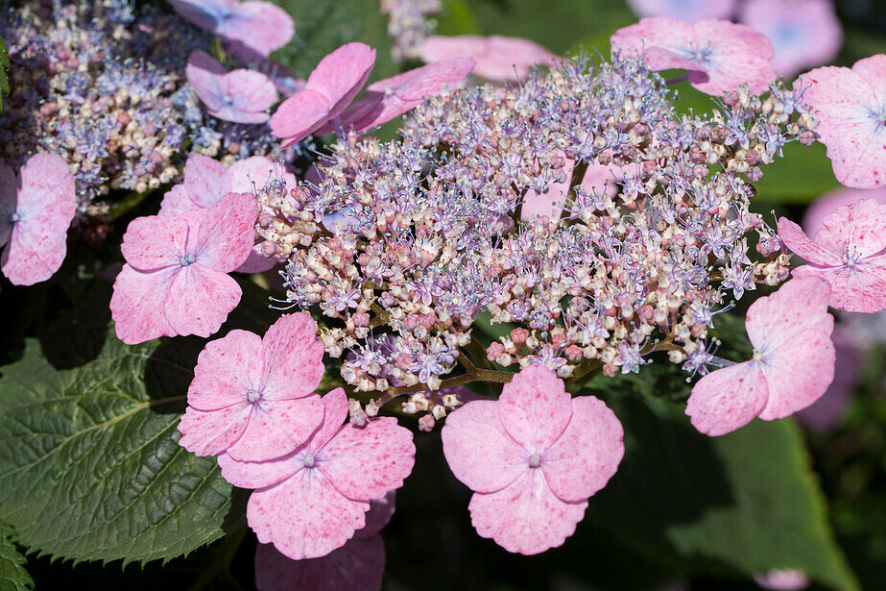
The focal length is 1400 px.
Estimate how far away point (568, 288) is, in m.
0.246
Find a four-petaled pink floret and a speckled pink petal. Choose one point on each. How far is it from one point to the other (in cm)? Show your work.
Four-petaled pink floret: pixel (323, 481), depth ≈ 24.1 cm
Speckled pink petal: pixel (304, 515), depth ≈ 23.9 cm
Difference across the image ≈ 0.6 cm
Depth difference = 24.1 - 23.9 = 0.2 cm
Total distance = sqrt(difference across the image^2 + depth difference^2) = sqrt(0.6^2 + 0.2^2) = 0.6 cm
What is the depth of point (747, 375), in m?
0.241
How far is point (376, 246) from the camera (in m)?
0.250
